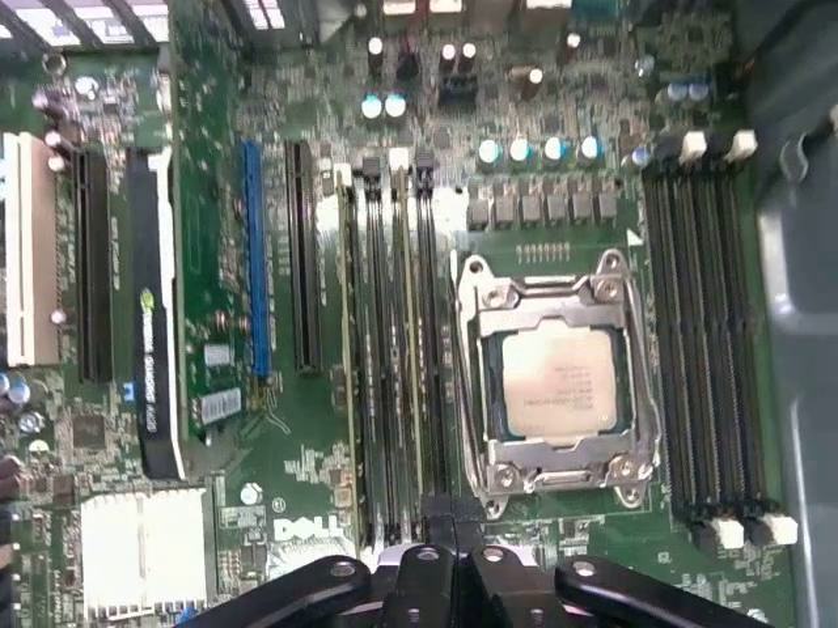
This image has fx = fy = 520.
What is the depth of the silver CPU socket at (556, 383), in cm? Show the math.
Physical size ~ 8.4 cm
Edges: (547, 276), (565, 490)
Size in the image = sqrt((565 - 547)**2 + (490 - 276)**2) = 215 px
Depth = focal length * physical size / size in the image = 520 * 8.4 / 215 = 20.3 cm
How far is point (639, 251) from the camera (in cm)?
21.1
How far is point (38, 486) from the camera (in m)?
0.196
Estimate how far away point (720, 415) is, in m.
0.205
